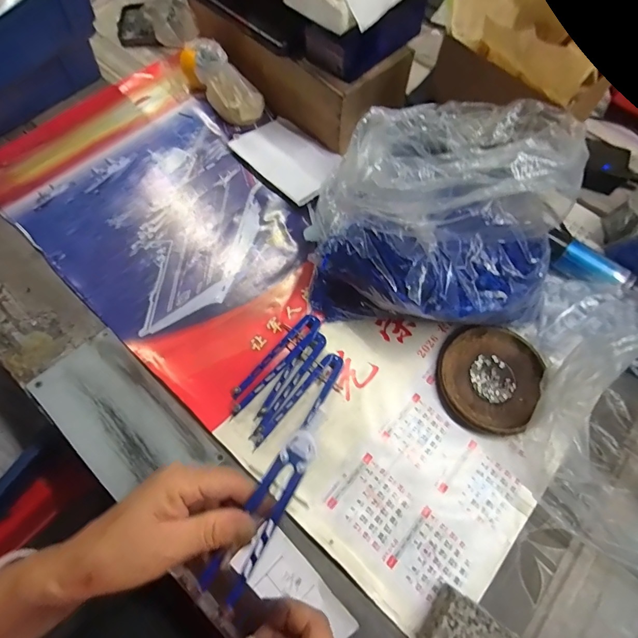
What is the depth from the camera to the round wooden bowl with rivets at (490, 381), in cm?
41.2
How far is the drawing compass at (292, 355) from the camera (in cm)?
41.2
